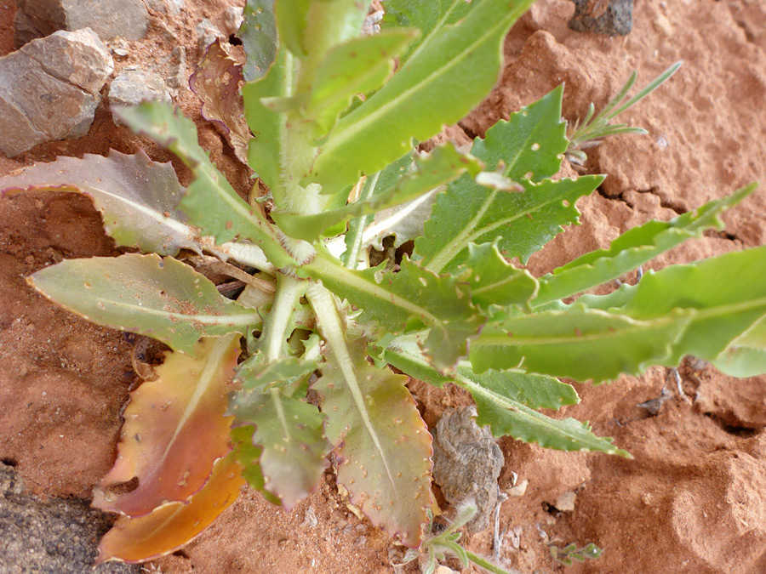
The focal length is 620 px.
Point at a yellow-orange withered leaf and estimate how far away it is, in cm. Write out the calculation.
Pixel: (173, 430)
Opposite edges: (125, 514), (232, 333)
Apparent size = sqrt((232 - 125)^2 + (514 - 333)^2) = 210 px
True size: about 5.1 cm
Depth = focal length * true size / apparent size = 620 * 5.1 / 210 = 15.1 cm
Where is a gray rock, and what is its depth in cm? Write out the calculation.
Pixel: (467, 463)
Opposite edges: (454, 410), (483, 529)
Apparent size = sqrt((483 - 454)^2 + (529 - 410)^2) = 122 px
True size: about 3.7 cm
Depth = focal length * true size / apparent size = 620 * 3.7 / 122 = 18.8 cm
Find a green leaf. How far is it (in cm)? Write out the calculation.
Pixel: (145, 298)
Opposite edges: (29, 277), (259, 323)
Apparent size = sqrt((259 - 29)^2 + (323 - 277)^2) = 235 px
True size: about 5.5 cm
Depth = focal length * true size / apparent size = 620 * 5.5 / 235 = 14.5 cm
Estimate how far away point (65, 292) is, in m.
0.13
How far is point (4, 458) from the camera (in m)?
0.15
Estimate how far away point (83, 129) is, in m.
0.17
